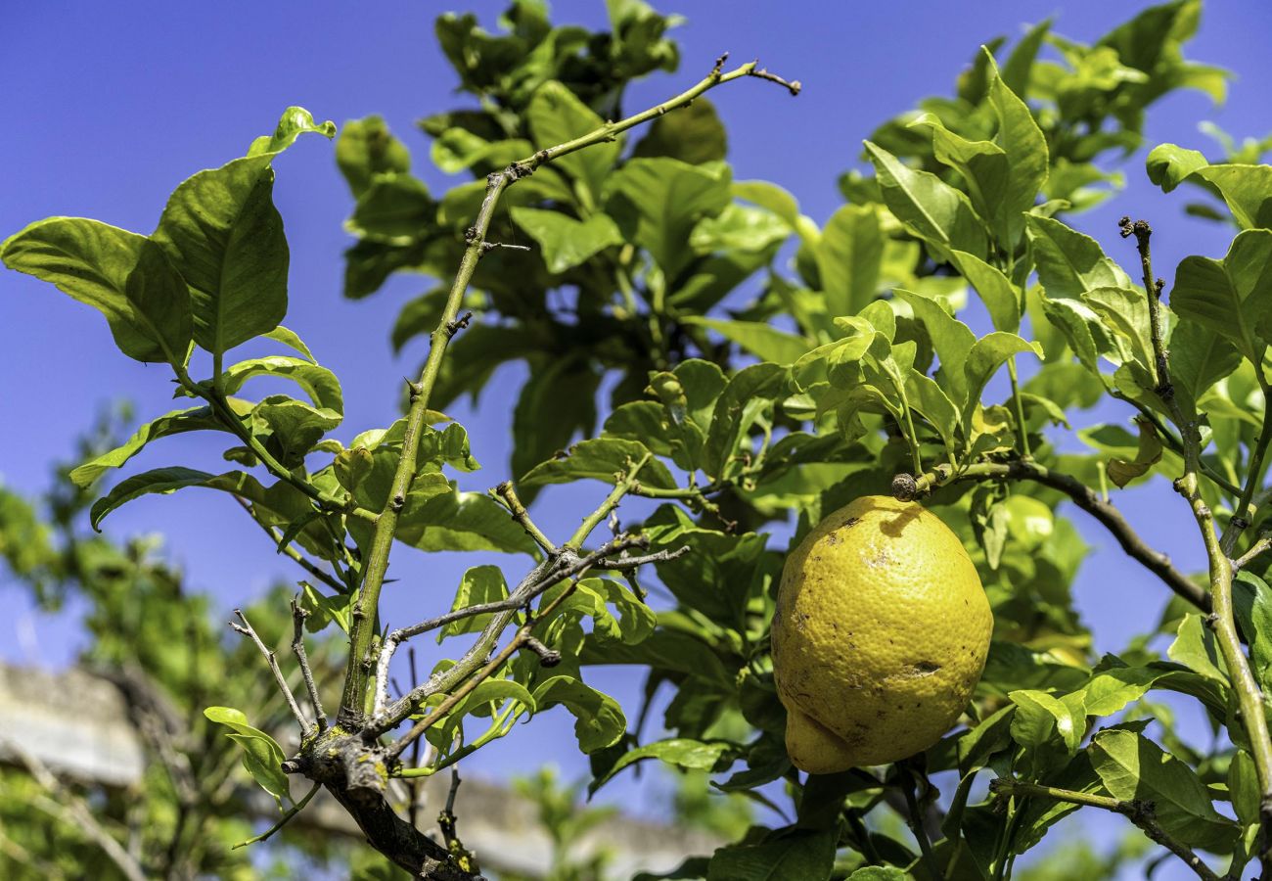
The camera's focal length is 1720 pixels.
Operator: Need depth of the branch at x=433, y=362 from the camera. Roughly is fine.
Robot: The distance from the camera to the branch at x=433, y=362 is 23 inches.
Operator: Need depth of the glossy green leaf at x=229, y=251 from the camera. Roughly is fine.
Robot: The distance from the camera to the glossy green leaf at x=229, y=251 is 23 inches.
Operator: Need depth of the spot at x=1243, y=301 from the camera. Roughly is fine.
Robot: The distance from the camera to the spot at x=1243, y=301 is 23 inches.
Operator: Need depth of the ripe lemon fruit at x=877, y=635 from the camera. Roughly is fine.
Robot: The distance from the camera to the ripe lemon fruit at x=877, y=635 is 23 inches.
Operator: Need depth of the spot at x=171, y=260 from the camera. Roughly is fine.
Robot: The distance from the camera to the spot at x=171, y=260 is 23 inches.
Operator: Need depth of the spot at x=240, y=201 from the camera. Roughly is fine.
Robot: The distance from the camera to the spot at x=240, y=201 is 23 inches.
